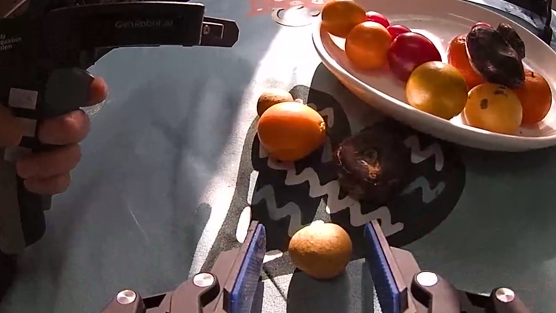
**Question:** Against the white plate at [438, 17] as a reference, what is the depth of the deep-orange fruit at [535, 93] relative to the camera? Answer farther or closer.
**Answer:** Closer.

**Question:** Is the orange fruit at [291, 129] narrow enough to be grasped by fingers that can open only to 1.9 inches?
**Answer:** Yep.

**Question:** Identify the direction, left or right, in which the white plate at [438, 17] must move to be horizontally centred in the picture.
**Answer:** Left.

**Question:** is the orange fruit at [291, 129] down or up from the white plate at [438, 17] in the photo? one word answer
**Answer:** Down.

